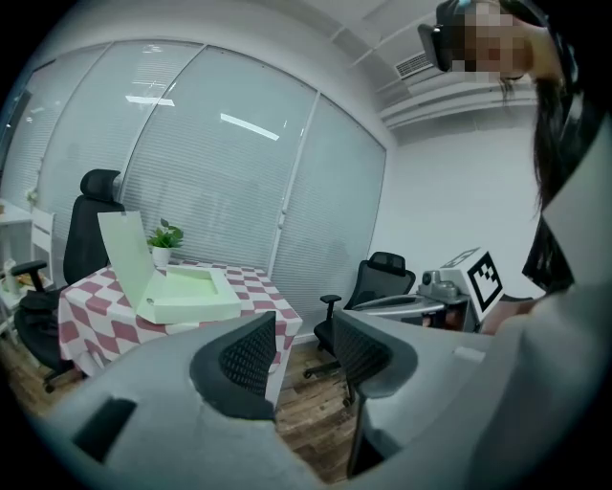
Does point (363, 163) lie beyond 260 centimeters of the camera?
No

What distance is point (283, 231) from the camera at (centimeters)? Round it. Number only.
105

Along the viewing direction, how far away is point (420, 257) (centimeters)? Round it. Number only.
121

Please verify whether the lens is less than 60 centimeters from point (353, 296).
No

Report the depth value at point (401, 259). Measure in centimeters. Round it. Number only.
111

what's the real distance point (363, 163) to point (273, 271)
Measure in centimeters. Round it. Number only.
141

